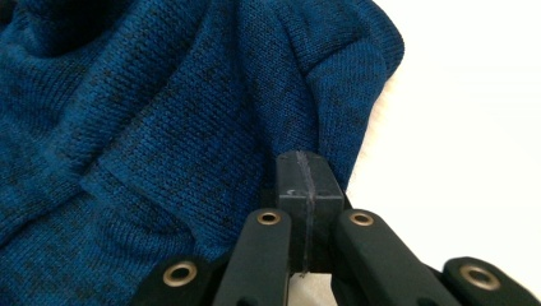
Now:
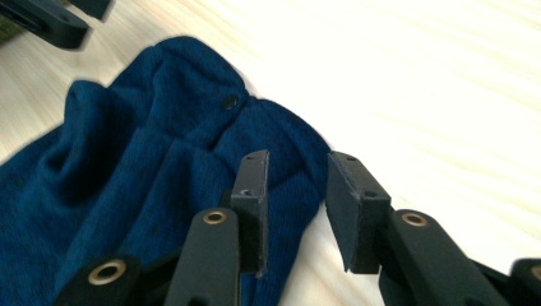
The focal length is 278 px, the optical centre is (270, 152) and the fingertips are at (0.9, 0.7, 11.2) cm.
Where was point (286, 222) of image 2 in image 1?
[355, 93]
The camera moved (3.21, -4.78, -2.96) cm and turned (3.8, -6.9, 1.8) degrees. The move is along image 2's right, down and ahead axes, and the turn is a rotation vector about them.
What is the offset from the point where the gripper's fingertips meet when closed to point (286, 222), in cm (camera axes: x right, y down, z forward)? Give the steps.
In image 1: (355, 93)
Lens distortion: small
With the camera's turn undone = (355, 93) rotated by (-3.8, 6.9, -1.8) degrees = (390, 107)
Parallax in y = 107 - 222 = -115 px
Pixels from centre = 107 - 152 = -45 px
Depth = (focal length × move down - pixels from centre × move ahead) / parallax = (278 × (-4.78) - (-45) × (-2.96)) / (-115) = (-1328.84 - 133.2) / (-115) = -1462.04 / (-115) = 12.7 cm
Right of the camera = (x - centre x) × depth / focal length = (286 - 270) × 12.7 / 278 = 0.7 cm
Down from the camera = (y - centre y) × depth / focal length = (222 - 152) × 12.7 / 278 = 3.2 cm
Offset = (right, down, depth) - fingertips = (0.7, 3.2, 12.7) - (0.9, 0.7, 11.2) = (-0.2, 2.5, 1.5) cm
Between the fingers? no
